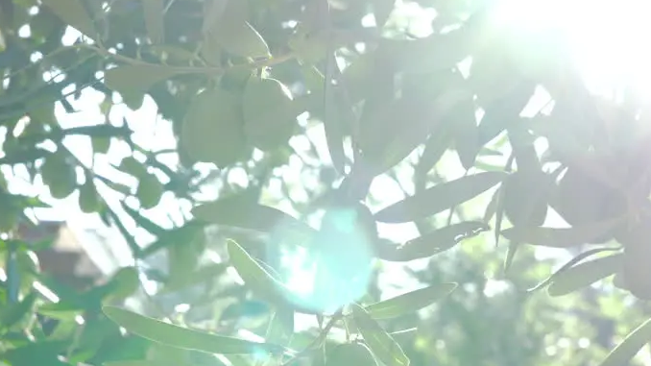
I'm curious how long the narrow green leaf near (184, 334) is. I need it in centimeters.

approximately 5.4 cm

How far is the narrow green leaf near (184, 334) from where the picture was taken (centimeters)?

approximately 50.0 cm

